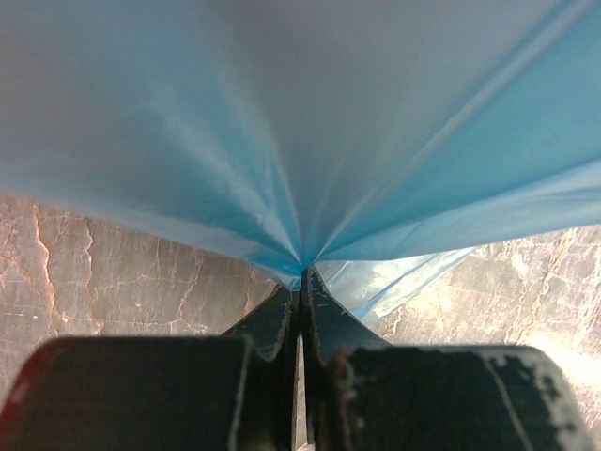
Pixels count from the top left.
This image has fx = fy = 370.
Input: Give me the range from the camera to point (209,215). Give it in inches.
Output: 6.3
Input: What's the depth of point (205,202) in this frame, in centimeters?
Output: 15.9
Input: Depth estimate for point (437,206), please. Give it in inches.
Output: 6.0
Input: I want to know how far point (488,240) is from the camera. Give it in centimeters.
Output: 15.7
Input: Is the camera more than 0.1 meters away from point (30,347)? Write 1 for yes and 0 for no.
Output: 1
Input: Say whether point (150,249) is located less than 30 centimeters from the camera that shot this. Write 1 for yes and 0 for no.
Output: 1
